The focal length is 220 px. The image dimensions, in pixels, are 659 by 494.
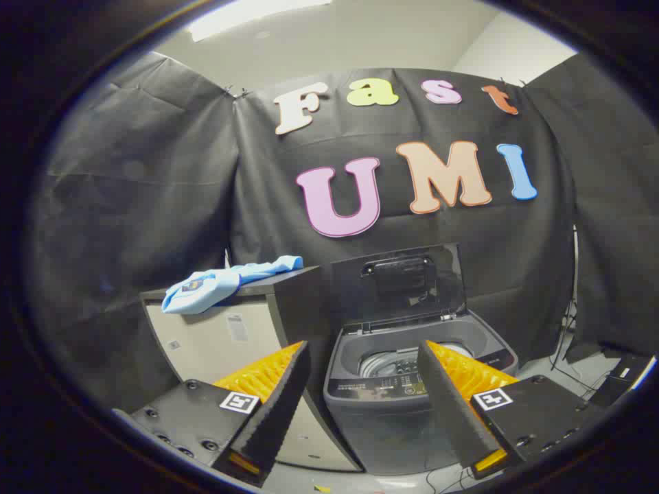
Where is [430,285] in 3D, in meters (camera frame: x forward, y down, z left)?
(0.567, 0.123, -0.274)

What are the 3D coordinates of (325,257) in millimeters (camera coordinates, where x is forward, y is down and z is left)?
(822, 44, 15)

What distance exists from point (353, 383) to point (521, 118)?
1.39 metres

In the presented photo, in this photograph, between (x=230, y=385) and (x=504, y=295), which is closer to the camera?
(x=230, y=385)

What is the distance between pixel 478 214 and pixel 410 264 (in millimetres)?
405

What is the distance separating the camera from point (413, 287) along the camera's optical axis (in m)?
0.58

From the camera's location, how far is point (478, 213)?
2.284 feet

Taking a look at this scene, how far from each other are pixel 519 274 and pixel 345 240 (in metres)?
0.73

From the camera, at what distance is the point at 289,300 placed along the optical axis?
0.35 metres

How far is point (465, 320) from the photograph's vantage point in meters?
0.50

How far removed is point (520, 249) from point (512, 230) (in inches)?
3.78

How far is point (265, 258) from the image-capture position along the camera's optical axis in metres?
0.87

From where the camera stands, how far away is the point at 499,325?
2.203 feet

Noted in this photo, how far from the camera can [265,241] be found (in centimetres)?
87.3

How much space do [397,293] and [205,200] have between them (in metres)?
0.76

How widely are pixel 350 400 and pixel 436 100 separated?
123.5 cm

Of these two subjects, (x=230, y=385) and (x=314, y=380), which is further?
(x=314, y=380)

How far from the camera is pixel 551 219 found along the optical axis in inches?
23.63

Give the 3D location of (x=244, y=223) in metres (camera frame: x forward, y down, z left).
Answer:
(0.877, -0.112, 0.354)

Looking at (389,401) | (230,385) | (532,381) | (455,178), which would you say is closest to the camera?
(532,381)

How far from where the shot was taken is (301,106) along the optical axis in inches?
33.94

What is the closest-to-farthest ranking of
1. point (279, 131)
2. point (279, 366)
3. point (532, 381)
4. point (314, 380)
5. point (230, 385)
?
point (532, 381) < point (230, 385) < point (279, 366) < point (314, 380) < point (279, 131)

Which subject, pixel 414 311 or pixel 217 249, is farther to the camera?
pixel 217 249
